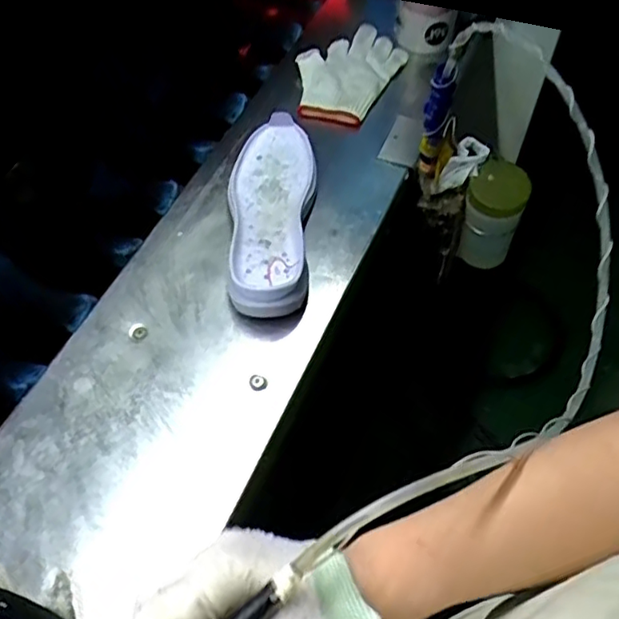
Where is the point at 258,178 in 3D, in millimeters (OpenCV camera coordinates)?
(-59, -151, 708)

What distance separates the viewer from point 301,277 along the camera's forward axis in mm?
635

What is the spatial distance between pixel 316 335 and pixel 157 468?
0.197 meters

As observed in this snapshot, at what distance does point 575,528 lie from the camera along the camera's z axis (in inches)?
12.27

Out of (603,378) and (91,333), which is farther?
(603,378)

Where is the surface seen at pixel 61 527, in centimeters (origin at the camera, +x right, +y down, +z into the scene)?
(-20.9, 18.4, 51.7)

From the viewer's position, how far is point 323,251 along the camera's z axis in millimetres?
679

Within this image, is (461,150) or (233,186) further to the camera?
(461,150)

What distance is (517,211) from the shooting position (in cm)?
73.7

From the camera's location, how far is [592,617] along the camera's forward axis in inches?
9.80

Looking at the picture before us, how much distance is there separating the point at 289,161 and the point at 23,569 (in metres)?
0.491

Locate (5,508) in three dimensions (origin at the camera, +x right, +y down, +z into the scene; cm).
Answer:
(-26.1, 17.1, 52.6)

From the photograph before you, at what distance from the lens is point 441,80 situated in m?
0.622

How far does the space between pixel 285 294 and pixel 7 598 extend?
348mm

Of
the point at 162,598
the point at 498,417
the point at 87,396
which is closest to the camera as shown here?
the point at 162,598

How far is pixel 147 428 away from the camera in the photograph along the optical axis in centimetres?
56.4

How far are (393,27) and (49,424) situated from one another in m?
0.671

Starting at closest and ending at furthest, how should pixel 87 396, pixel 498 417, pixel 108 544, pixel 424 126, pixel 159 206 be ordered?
pixel 108 544
pixel 87 396
pixel 424 126
pixel 159 206
pixel 498 417

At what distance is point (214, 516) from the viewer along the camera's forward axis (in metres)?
0.522

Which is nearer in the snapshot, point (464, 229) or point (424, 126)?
point (424, 126)

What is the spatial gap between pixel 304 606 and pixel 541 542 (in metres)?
0.124

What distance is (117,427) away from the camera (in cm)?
56.4

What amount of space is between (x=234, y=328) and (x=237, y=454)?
0.136 metres
